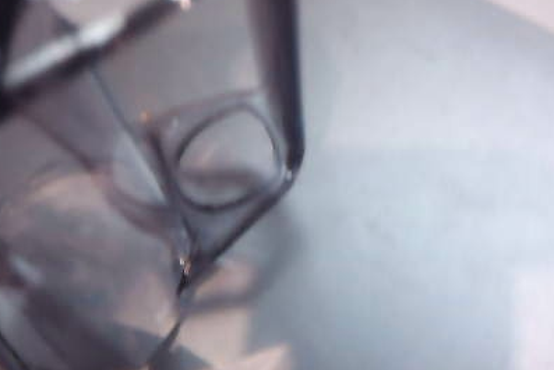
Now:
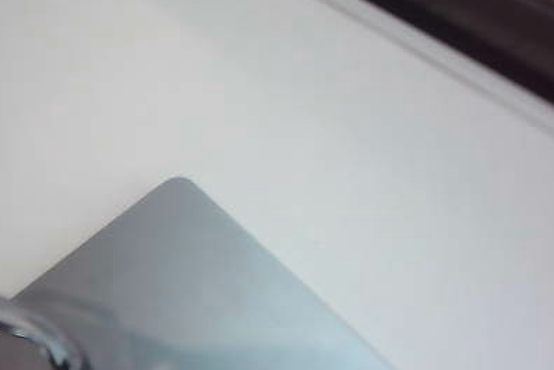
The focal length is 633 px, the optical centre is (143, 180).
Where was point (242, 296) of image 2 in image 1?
[349, 24]
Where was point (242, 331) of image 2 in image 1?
[356, 78]
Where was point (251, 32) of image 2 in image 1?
out of view
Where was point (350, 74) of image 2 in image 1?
out of view
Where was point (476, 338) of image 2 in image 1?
out of view
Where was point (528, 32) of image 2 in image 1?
out of view
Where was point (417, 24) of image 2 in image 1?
out of view
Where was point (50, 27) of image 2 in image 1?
out of view
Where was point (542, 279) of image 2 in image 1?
out of view
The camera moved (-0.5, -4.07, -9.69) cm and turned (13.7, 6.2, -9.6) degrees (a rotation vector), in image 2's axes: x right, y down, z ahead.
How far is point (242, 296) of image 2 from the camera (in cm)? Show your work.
In image 1: (349, 24)
Lens distortion: small
Corrected for the turn = (349, 24) rotated by (-13.7, -6.2, 9.6) degrees = (281, 209)
Disparity in y = 209 - 296 = -87 px
Pixels from centre = 209 - 180 = 29 px
Depth = (focal length * move down - pixels from centre * move ahead) / disparity = (633 * (-4.07) - 29 * (-9.69)) / (-87) = (-2576.31 - (-281.01)) / (-87) = -2295.3 / (-87) = 26.4 cm
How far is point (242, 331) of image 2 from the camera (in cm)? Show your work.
In image 1: (356, 78)
Lens distortion: small
Corrected for the turn = (356, 78) rotated by (-13.7, -6.2, 9.6) degrees = (283, 261)
Disparity in y = 261 - 331 = -70 px
Pixels from centre = 261 - 180 = 81 px
Depth = (focal length * move down - pixels from centre * move ahead) / disparity = (633 * (-4.07) - 81 * (-9.69)) / (-70) = (-2576.31 - (-784.89)) / (-70) = -1791.42 / (-70) = 25.6 cm
